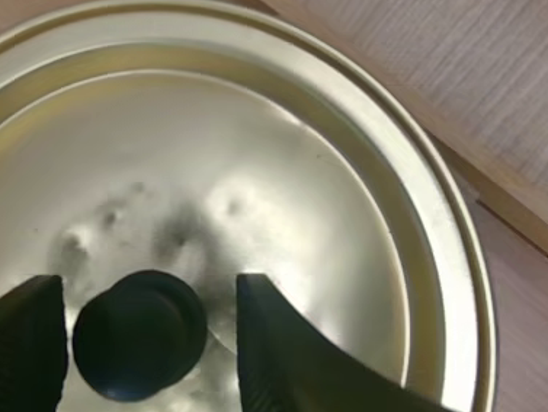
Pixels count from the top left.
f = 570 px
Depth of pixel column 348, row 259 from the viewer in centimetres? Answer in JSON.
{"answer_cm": 15}

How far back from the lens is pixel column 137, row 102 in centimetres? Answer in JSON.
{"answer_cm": 15}

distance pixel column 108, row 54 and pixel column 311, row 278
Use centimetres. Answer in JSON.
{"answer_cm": 8}

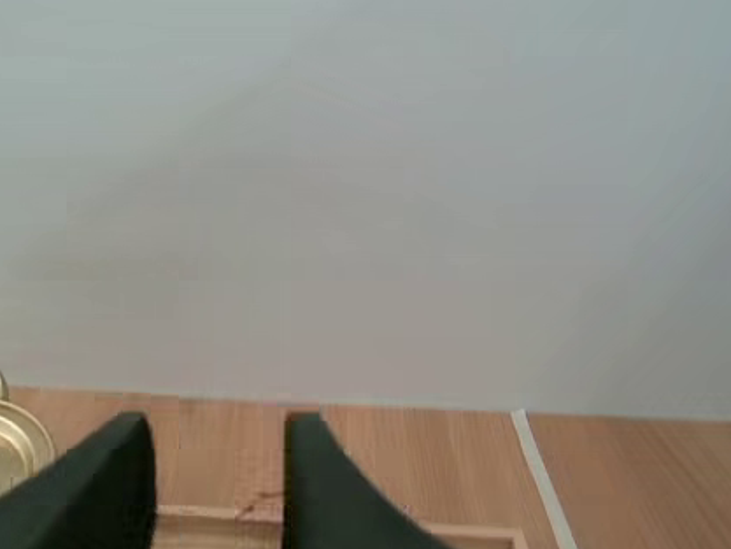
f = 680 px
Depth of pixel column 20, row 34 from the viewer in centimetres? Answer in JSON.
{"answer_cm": 43}

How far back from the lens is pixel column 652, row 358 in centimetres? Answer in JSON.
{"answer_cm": 56}

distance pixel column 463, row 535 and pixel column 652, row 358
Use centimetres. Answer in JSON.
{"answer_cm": 23}

